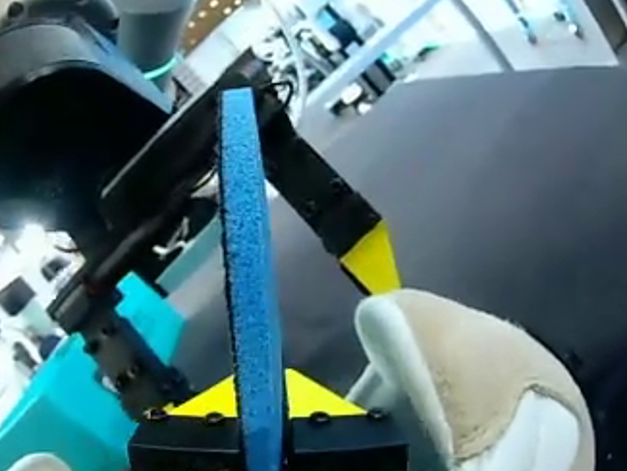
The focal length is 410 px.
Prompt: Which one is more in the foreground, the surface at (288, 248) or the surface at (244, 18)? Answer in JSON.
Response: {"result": "surface at (288, 248)"}

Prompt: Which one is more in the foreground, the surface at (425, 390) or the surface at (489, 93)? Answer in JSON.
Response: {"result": "surface at (425, 390)"}

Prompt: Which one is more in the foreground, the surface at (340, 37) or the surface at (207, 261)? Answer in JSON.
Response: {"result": "surface at (207, 261)"}

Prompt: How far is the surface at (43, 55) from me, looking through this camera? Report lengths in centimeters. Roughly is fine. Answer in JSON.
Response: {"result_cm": 8}

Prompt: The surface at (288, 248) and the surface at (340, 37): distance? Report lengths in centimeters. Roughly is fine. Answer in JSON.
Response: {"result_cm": 277}

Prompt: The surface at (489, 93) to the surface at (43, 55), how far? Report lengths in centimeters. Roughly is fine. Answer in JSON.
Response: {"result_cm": 51}

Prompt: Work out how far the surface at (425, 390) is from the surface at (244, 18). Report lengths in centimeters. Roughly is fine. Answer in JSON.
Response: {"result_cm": 611}

